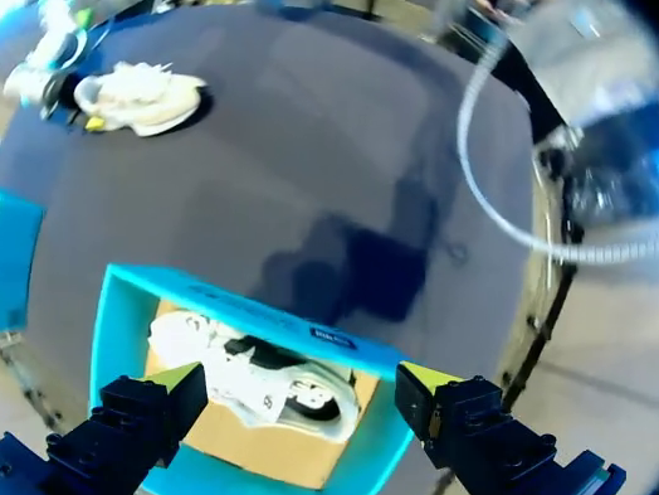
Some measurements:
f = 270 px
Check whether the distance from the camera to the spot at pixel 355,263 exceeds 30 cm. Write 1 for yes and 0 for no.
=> 1
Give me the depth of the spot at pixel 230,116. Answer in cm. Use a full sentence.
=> The camera depth at the spot at pixel 230,116 is 38.8 cm.
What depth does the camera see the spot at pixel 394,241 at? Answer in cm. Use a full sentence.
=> Measured from the camera, the spot at pixel 394,241 is 38.8 cm away.
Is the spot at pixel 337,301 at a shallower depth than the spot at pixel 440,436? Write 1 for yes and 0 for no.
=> 0
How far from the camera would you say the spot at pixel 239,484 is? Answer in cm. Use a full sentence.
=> In this image, the depth of the spot at pixel 239,484 is roughly 27.4 cm.
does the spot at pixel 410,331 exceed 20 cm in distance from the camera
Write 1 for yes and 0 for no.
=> 1
